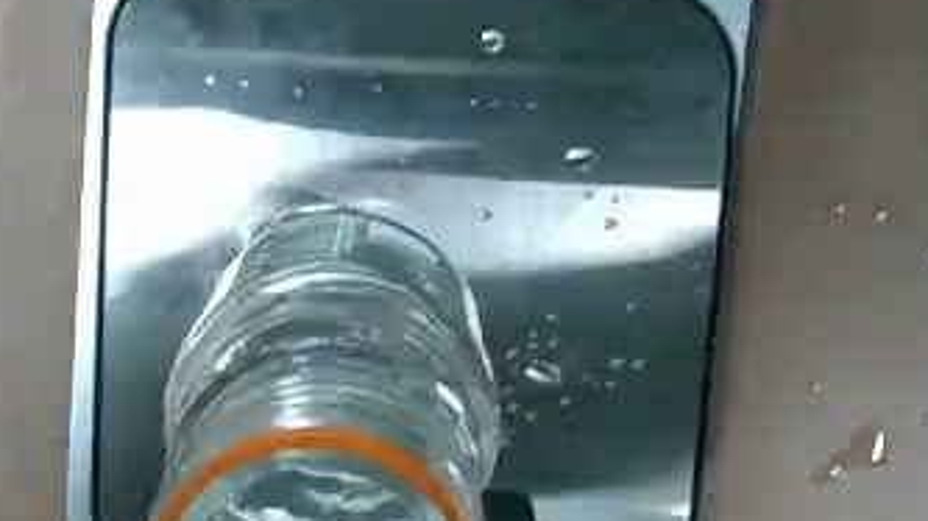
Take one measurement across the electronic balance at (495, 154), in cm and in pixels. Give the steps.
True size ≈ 14.7 cm
Endpoints: (91, 108), (727, 181)
Size in pixels = sqrt((727 - 91)^2 + (181 - 108)^2) = 640 px
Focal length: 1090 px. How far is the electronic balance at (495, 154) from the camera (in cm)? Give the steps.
Distance = focal length * true size / size in pixels = 1090 * 14.7 / 640 = 25.0 cm
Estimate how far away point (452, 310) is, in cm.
21.1
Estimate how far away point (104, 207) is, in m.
0.25
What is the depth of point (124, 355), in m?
0.25
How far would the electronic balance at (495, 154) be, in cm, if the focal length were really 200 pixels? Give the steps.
Distance = focal length * true size / size in pixels = 200 * 14.7 / 640 = 4.6 cm
